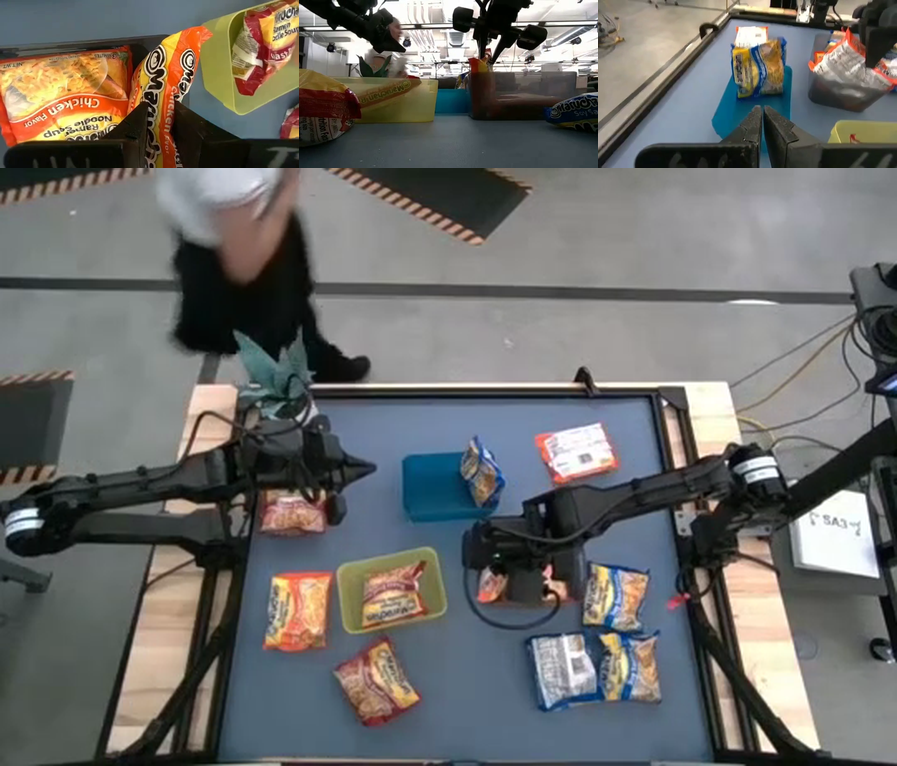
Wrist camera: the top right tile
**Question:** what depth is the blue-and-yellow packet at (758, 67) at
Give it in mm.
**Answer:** Approximately 312 mm.

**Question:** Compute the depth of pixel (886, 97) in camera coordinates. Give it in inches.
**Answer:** Its depth is about 14.1 in.

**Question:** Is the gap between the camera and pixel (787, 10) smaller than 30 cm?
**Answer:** Nope

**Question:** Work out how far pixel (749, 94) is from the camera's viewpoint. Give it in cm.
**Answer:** 34.6 cm or so.

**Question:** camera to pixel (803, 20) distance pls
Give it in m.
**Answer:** Roughly 0.612 m.

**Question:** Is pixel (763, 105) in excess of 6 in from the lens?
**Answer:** Yep

